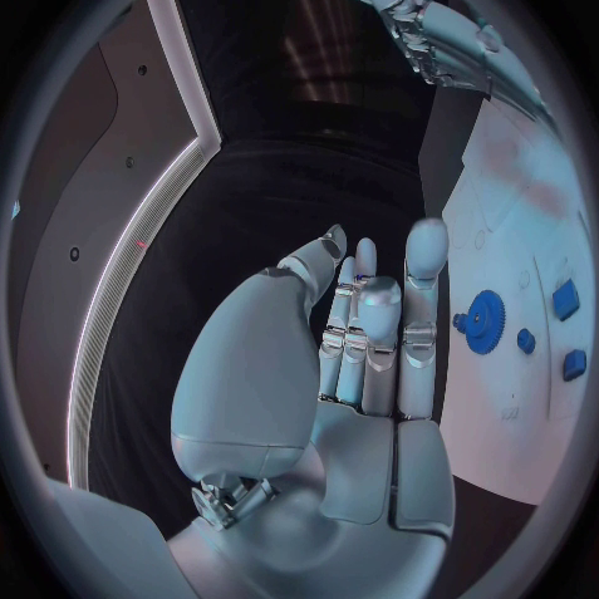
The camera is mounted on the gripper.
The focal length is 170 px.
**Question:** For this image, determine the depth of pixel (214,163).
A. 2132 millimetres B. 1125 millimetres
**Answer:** B. 1125 millimetres

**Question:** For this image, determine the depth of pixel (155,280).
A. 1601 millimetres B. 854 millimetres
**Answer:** B. 854 millimetres

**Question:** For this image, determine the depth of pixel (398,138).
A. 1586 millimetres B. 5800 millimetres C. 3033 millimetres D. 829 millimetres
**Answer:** D. 829 millimetres

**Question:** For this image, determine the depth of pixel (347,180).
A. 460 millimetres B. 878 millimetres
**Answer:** B. 878 millimetres

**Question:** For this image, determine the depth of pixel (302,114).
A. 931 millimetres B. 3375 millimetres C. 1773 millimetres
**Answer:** A. 931 millimetres

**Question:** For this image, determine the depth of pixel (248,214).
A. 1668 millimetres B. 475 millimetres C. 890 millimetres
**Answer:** C. 890 millimetres

